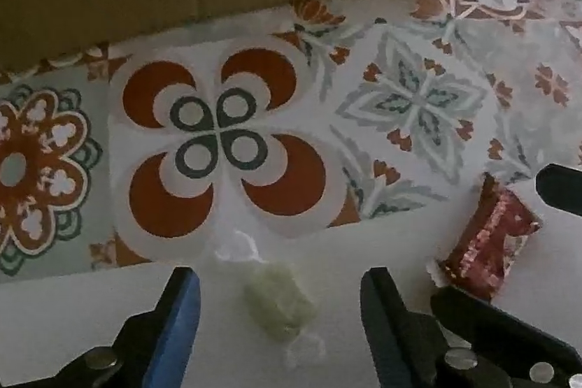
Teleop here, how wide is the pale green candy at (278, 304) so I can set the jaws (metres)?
0.019 metres
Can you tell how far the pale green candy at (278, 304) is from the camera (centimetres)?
14.1 centimetres
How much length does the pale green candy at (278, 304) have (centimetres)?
2.8 centimetres
